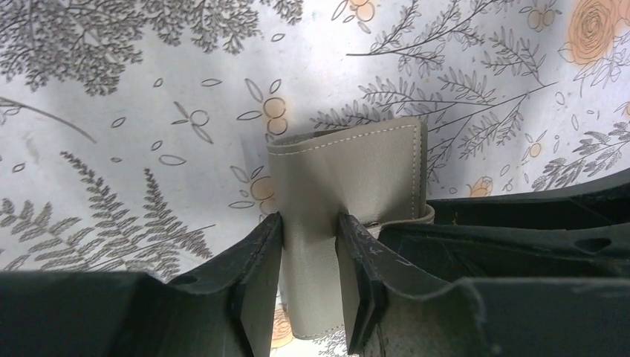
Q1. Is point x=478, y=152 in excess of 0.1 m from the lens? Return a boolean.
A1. True

